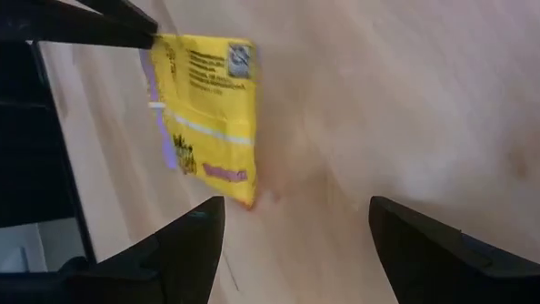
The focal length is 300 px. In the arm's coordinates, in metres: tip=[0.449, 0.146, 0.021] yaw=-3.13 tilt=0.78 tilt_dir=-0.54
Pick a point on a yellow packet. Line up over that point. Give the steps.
Yellow packet: pixel (204, 66)
Going straight down, the gripper lands at: (333, 207)
Error right in the picture ≈ -0.037 m
Error up in the picture ≈ 0.058 m
Picture right, in the arm's axes = (cos(yaw), sin(yaw)) = (cos(-3.13), sin(-3.13)) = (-1.000, -0.012)
Picture up, in the arm's axes = (-sin(yaw), cos(yaw)) = (0.012, -1.000)
Move = error right × picture right + error up × picture up = -0.037 × (-1.000, -0.012) + 0.058 × (0.012, -1.000) = (0.038, -0.058) m
New position = tip + move = (0.449, 0.146) + (0.038, -0.058) = (0.487, 0.088) m
Distance to move = √(0.038² + (-0.058)²) = 0.069 m
Already lined up (within 0.02 m)? 0.069 ≥ 0.02, so no
